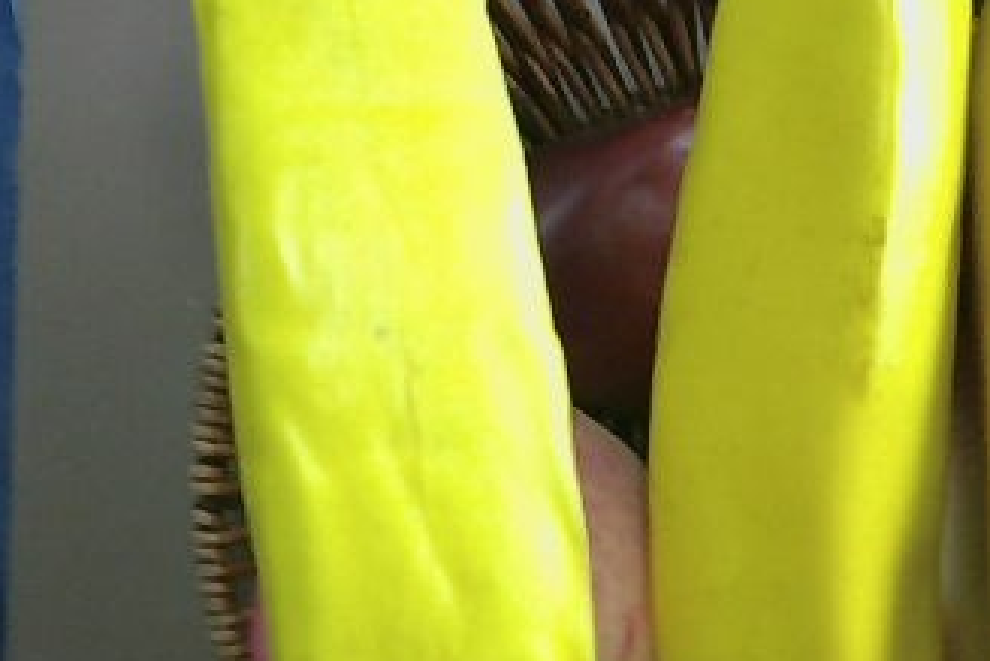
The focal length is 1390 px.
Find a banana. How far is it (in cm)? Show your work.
Position in the image: (813, 255)
Edge pixels: (658, 364), (947, 368)
Size in the image = sqrt((947 - 658)^2 + (368 - 364)^2) = 289 px
Real size ≈ 4.0 cm
Depth = focal length * real size / size in the image = 1390 * 4.0 / 289 = 19.2 cm
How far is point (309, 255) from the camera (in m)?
0.125
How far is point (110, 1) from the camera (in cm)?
33.9
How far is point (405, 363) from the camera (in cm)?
12.1
